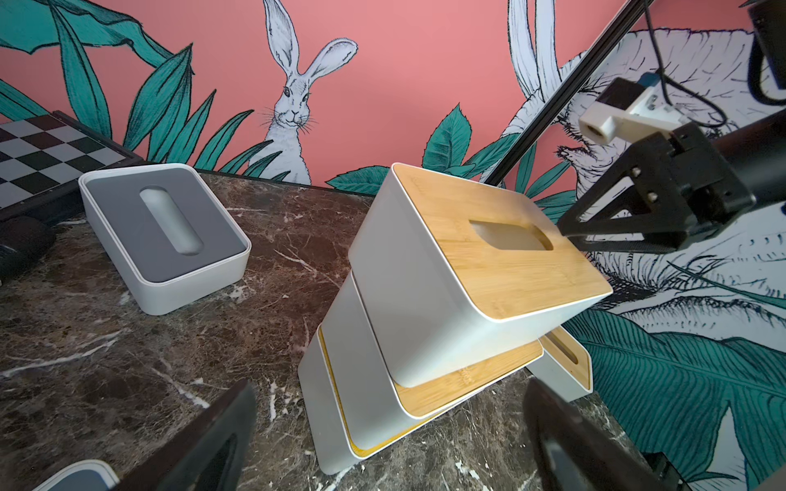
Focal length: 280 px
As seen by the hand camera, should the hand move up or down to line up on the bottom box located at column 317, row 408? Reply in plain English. Move the hand down.
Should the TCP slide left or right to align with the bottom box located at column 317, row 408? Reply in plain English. Left, no doubt.
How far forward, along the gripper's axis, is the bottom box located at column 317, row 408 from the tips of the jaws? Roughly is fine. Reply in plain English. Looks like 126 mm.
